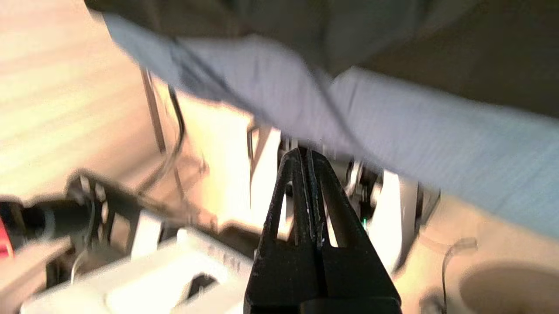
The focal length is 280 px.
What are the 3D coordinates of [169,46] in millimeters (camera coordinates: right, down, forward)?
(-147, -152, 374)

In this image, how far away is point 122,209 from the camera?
527mm

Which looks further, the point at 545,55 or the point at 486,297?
the point at 486,297

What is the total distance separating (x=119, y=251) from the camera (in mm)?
548

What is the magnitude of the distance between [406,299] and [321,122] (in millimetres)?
1183

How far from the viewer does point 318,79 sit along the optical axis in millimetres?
297

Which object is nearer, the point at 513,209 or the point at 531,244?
the point at 513,209

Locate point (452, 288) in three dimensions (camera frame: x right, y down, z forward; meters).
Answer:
(0.664, 0.492, 1.065)

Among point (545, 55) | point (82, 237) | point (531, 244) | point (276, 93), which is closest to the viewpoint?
point (545, 55)

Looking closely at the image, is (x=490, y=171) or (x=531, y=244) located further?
(x=531, y=244)

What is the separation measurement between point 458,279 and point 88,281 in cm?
118.3

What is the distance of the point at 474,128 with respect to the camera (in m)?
0.25

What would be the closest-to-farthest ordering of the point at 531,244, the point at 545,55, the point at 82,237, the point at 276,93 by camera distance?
1. the point at 545,55
2. the point at 276,93
3. the point at 82,237
4. the point at 531,244

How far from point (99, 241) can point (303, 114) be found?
48.2cm

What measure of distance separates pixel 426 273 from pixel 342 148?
3.310 feet

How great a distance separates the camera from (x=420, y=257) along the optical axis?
1078 mm

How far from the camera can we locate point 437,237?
3.293ft

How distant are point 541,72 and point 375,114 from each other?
0.13 m

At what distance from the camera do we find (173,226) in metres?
0.48

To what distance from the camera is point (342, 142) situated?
13.60 inches

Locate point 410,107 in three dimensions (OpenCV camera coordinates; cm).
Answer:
(12.6, -5.0, 26.8)

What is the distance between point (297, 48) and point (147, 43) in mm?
252

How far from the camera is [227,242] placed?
0.46 metres
